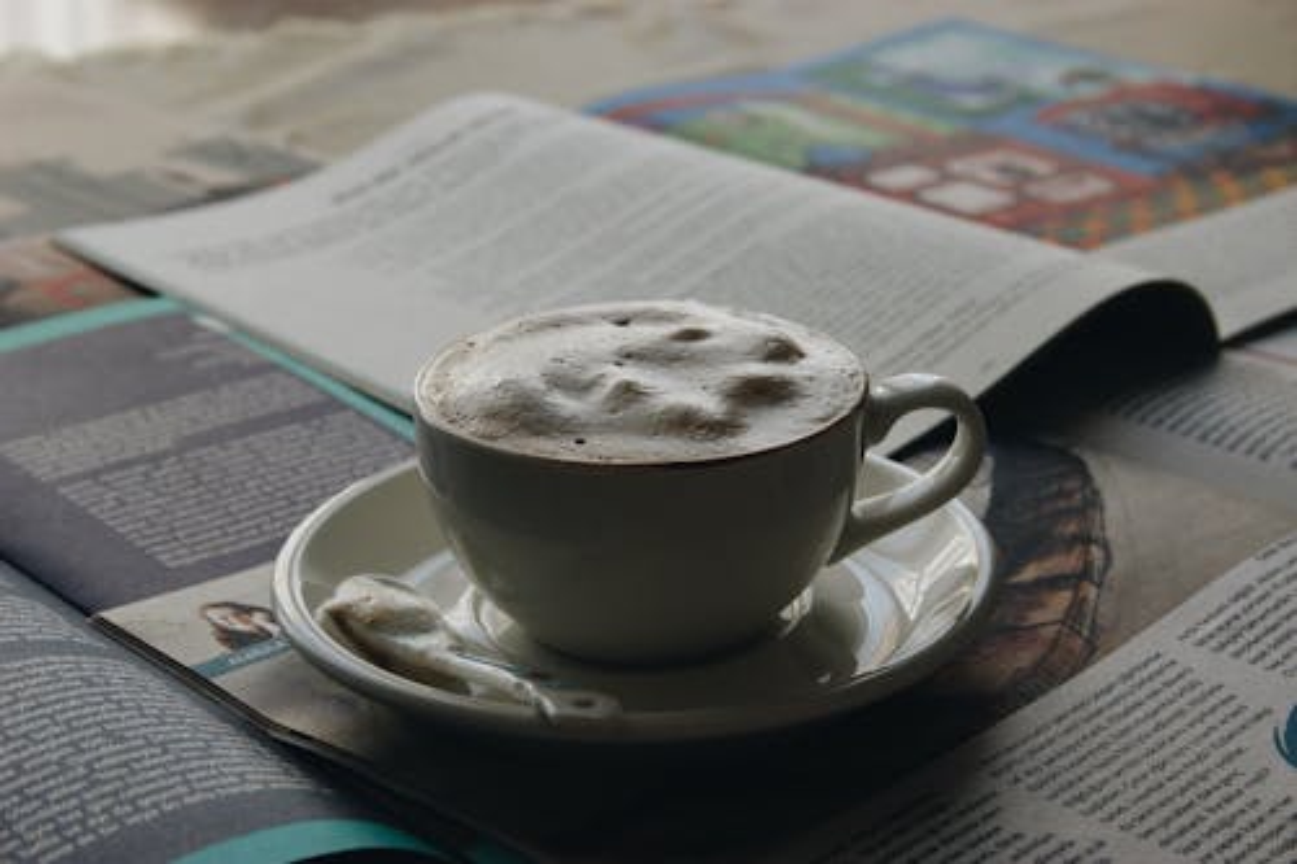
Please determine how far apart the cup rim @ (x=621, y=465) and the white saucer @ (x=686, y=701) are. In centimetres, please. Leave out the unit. 6
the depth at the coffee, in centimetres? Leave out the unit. 55
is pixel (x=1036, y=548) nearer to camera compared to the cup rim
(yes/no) No.
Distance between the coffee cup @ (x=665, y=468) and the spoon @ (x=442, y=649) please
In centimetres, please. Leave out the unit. 7
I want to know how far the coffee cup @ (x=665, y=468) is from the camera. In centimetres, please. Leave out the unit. 53
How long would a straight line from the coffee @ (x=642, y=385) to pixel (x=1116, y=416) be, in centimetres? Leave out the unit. 24
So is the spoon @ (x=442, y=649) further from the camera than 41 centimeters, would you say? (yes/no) Yes.
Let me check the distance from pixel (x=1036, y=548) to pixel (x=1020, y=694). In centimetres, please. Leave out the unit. 8
